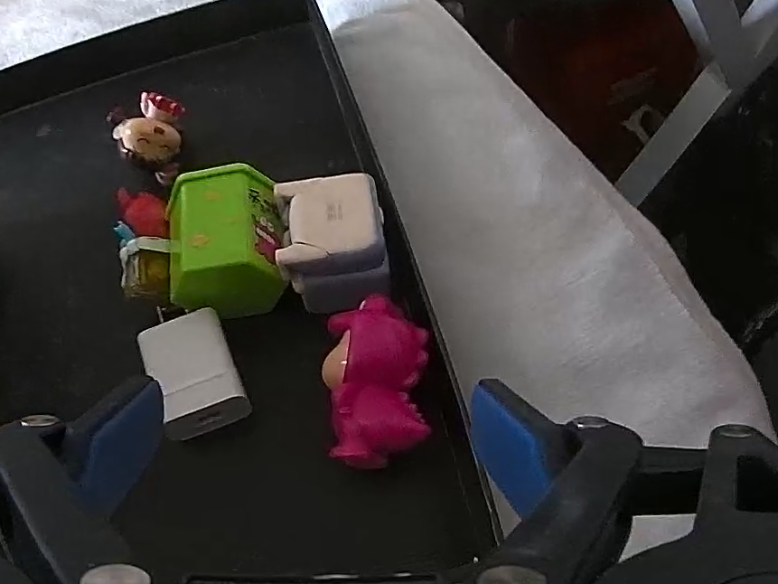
With x increasing to the right across the image, is the x-coordinate of the pink dinosaur-suit figurine greater than that of the white charger block at 184,354?
(a) yes
(b) no
Answer: a
Suppose each object is pasted where the other one was. Is the pink dinosaur-suit figurine now to the left or right of the white charger block at 184,354?
(a) right
(b) left
Answer: b
